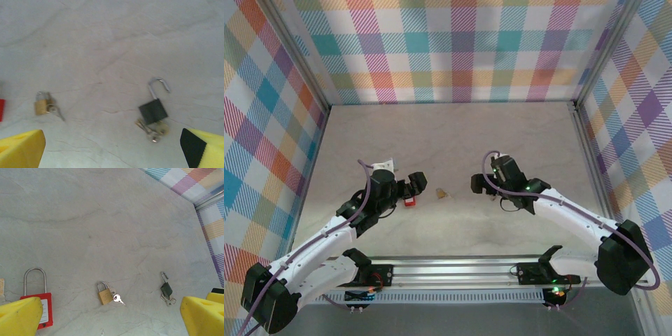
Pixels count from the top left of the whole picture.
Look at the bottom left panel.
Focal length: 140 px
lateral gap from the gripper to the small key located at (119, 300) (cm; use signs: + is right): +1.8
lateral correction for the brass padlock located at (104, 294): left
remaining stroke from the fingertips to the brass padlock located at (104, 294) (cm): 12.9
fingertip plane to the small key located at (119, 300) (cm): 14.1
